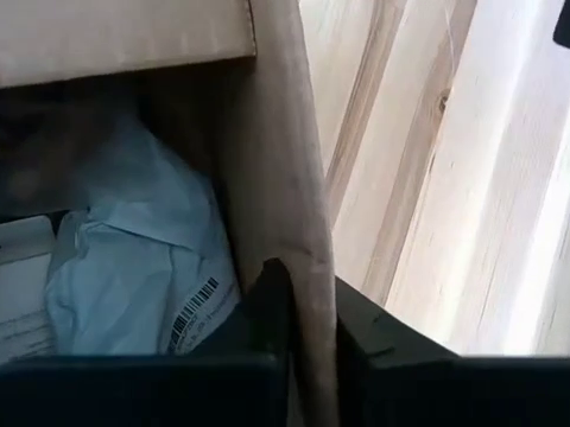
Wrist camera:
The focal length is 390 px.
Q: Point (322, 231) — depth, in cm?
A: Approx. 8.5 cm
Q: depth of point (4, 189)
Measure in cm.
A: Approx. 15.4 cm
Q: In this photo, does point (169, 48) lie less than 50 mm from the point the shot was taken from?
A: No
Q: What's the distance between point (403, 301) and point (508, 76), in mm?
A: Approx. 155 mm
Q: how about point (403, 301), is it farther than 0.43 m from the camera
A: No
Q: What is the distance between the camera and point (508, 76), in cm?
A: Approx. 24.4 cm
